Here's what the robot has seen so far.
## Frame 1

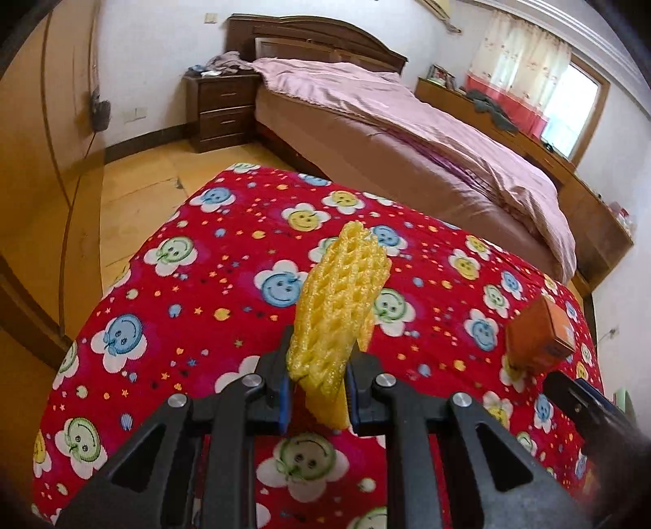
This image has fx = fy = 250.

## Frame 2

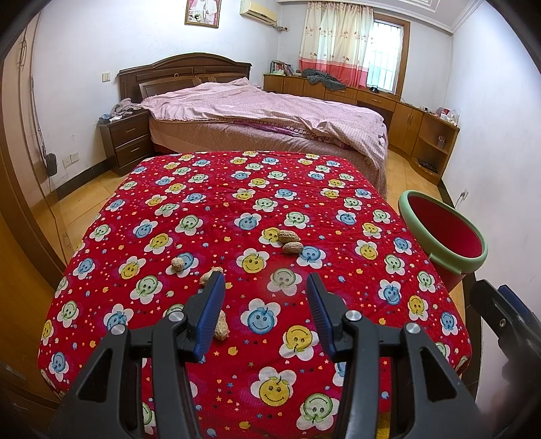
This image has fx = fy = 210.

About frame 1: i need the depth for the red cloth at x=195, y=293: 14.2 cm
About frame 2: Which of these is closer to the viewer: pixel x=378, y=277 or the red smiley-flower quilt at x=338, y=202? Pixel x=378, y=277
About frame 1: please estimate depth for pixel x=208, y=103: 113.7 cm
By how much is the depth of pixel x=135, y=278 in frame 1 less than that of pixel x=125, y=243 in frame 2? 11.3 cm
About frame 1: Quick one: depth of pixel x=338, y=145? 101.4 cm
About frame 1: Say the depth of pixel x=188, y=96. 115.7 cm
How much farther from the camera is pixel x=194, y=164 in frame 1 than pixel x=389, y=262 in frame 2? 100.2 cm
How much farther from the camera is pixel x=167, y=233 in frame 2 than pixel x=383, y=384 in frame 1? 19.7 cm
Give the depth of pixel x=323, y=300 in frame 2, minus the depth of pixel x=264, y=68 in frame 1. -111.4 cm
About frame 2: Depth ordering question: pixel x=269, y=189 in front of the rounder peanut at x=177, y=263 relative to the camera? No
